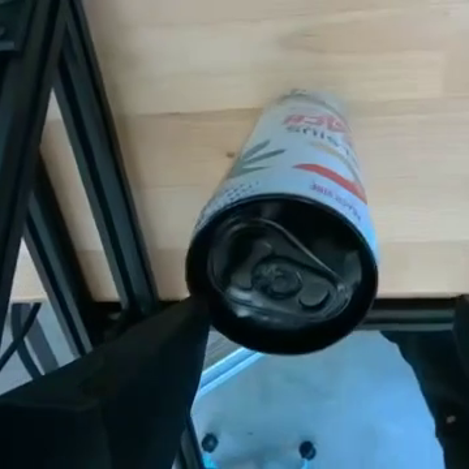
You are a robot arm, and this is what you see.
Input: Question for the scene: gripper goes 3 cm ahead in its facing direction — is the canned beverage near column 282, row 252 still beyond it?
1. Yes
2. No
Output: 2
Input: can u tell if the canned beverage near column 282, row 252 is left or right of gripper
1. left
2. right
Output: 1
